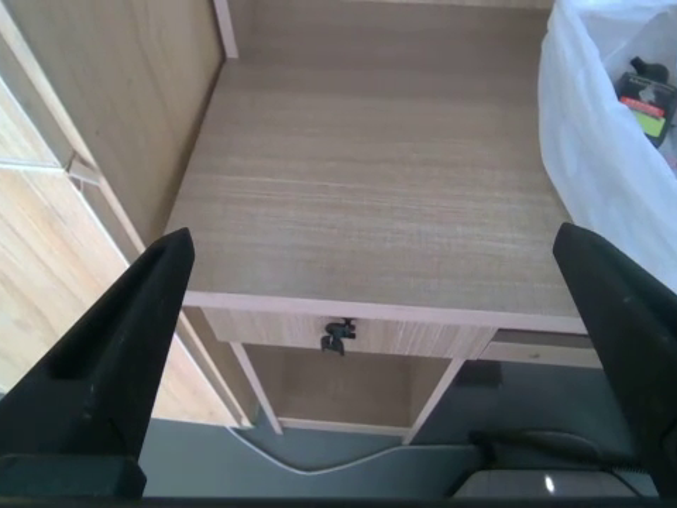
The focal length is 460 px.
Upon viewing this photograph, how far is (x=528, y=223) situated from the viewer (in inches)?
17.65

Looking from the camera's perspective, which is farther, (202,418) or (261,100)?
(202,418)

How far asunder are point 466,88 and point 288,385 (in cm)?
66.0

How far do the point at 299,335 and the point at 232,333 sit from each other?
0.082 meters

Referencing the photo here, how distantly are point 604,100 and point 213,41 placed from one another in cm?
42.1

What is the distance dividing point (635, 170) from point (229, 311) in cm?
36.7

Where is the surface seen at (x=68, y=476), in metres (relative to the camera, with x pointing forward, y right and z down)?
(0.063, -0.037, 0.031)

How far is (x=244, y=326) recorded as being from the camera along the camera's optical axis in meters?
0.489

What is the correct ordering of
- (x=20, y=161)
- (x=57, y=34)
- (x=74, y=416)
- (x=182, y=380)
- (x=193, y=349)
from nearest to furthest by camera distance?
(x=74, y=416) < (x=57, y=34) < (x=20, y=161) < (x=193, y=349) < (x=182, y=380)

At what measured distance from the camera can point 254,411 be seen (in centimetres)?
100.3

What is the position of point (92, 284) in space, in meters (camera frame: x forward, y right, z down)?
(0.470, -0.250, 0.031)

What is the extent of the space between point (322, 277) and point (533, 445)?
0.860 metres

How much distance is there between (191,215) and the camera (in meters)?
0.444

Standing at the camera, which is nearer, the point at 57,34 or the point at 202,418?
the point at 57,34

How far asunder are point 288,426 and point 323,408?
122 mm

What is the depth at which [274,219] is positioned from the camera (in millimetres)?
443

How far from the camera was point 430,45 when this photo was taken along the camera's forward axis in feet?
1.995

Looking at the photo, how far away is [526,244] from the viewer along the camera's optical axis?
43.4 centimetres

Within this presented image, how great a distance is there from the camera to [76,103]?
0.318 meters

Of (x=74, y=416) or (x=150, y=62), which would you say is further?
(x=150, y=62)

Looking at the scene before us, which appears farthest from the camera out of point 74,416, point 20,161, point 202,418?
point 202,418

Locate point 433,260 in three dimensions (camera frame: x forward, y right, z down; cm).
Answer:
(42.1, 8.6, 0.7)

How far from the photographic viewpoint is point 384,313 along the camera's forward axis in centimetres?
40.5
